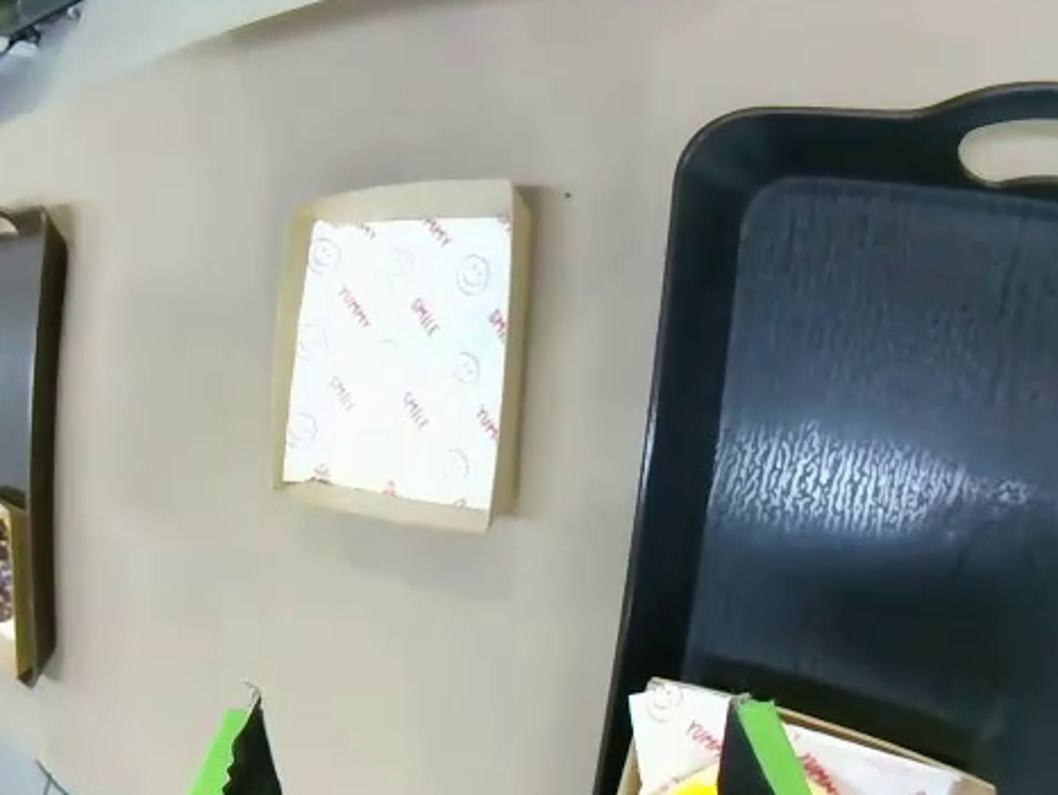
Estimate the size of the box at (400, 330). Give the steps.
Actual size ≈ 15.6 cm
Edge pixels: (389, 519), (410, 186)
Size in the image = √((410 - 389)² + (519 - 186)²) = 334 px
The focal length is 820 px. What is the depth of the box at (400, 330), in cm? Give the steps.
Depth = focal length × actual size / size in the image = 820 × 15.6 / 334 = 38.3 cm
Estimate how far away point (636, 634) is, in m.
0.30
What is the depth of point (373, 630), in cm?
41.0
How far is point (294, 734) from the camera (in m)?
0.45
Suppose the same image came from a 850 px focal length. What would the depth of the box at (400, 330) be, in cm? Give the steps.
Depth = focal length × actual size / size in the image = 850 × 15.6 / 334 = 39.7 cm
